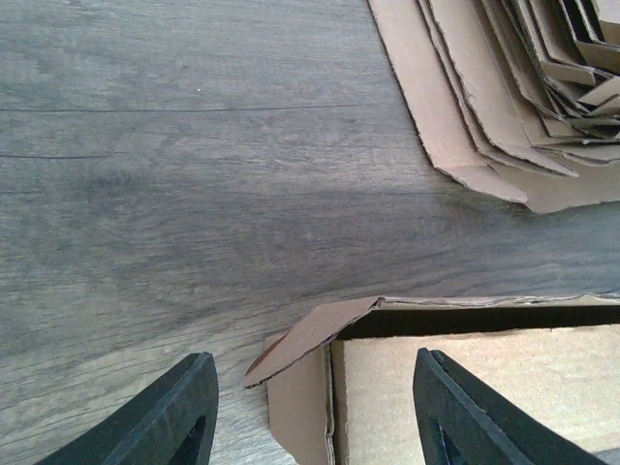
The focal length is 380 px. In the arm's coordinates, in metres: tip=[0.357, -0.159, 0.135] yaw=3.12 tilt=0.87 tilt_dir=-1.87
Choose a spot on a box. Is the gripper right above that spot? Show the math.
Box: at (336, 373)
Going straight down, the gripper lands at: (246, 383)
Error right in the picture ≈ 0.015 m
Error up in the picture ≈ 0.000 m
Picture right, in the arm's axes = (cos(yaw), sin(yaw)) = (cos(3.12), sin(3.12)) = (-1.000, 0.022)
Picture up, in the arm's axes = (-sin(yaw), cos(yaw)) = (-0.022, -1.000)
Move = error right × picture right + error up × picture up = 0.015 × (-1.000, 0.022) + 0.000 × (-0.022, -1.000) = (-0.015, 0.000) m
New position = tip + move = (0.357, -0.159) + (-0.015, 0.000) = (0.342, -0.159) m
Length of the move = √((-0.015)² + 0.000²) = 0.015 m
Lined up (within 0.02 m)? 0.015 < 0.02, so yes
